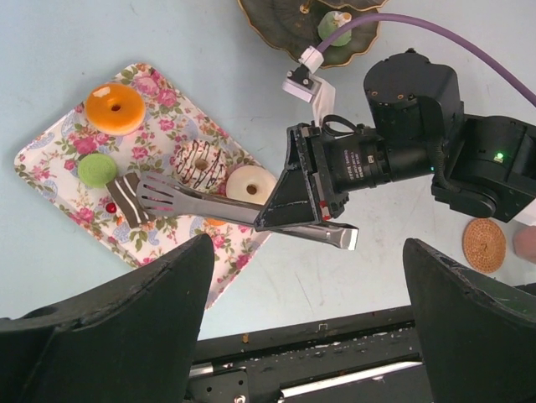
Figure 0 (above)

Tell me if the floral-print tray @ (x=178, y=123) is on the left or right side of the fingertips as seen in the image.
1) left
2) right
1
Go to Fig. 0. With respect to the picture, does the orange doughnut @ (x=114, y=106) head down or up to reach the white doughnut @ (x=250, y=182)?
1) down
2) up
1
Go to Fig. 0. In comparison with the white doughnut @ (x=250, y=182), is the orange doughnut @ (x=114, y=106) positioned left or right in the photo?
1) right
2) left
2
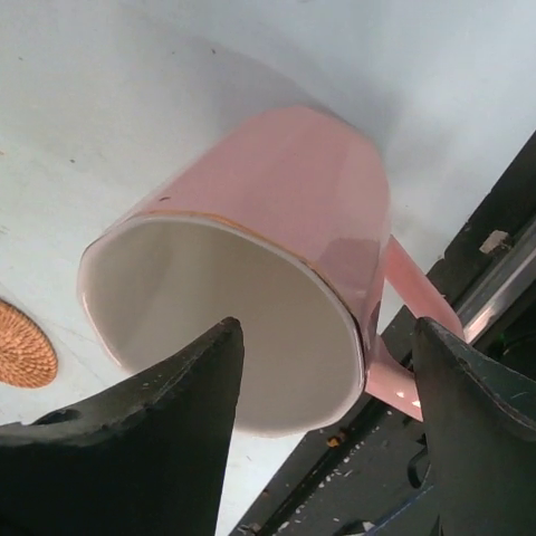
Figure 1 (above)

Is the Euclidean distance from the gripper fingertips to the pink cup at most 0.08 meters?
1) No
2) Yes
2
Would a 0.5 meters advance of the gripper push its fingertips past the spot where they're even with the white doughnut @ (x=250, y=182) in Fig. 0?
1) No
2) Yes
2
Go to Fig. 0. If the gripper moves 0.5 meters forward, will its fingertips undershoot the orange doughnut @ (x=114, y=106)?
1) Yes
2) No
2
